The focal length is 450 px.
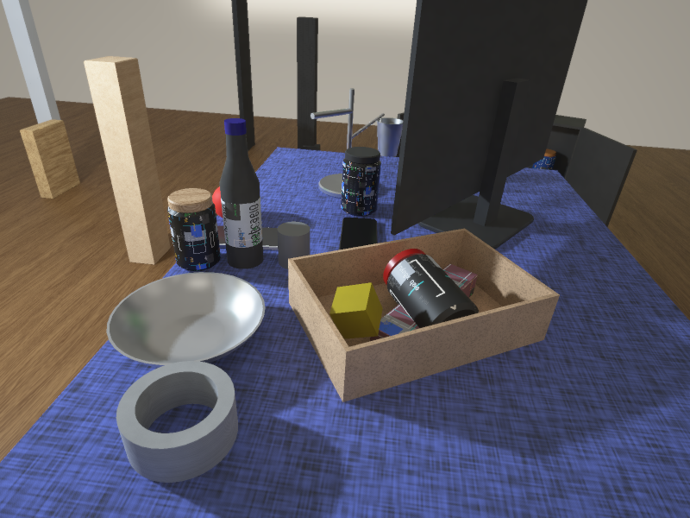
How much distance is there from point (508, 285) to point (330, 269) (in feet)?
0.851

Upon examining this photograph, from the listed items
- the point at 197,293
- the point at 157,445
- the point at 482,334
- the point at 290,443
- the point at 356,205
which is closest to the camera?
the point at 157,445

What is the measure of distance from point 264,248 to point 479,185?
42.9cm

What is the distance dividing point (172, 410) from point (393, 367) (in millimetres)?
246

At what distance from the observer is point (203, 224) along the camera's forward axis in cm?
67.8

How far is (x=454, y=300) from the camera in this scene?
538 millimetres

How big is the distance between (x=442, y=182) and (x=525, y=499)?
1.588 ft

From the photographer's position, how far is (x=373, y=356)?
18.98 inches

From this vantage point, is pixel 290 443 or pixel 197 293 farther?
pixel 197 293

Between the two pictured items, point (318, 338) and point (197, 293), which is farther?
point (197, 293)

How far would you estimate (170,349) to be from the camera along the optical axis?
0.553 m

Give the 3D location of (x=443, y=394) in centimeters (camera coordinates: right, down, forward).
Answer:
(11.4, 15.7, 51.5)

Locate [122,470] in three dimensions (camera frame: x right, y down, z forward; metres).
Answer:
(-0.208, 0.198, 0.416)

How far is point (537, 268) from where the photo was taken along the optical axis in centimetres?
77.4

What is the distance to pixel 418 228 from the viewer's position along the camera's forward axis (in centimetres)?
89.0

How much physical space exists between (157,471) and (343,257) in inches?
14.00

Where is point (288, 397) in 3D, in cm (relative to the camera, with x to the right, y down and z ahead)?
(-6.4, 15.6, 50.1)

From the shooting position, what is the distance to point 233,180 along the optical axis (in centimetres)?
65.6

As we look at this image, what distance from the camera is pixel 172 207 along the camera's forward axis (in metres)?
0.664

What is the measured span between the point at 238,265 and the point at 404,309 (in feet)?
0.958

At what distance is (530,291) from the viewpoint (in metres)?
0.609

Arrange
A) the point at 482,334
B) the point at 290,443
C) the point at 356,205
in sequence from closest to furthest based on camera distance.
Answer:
the point at 290,443 < the point at 482,334 < the point at 356,205
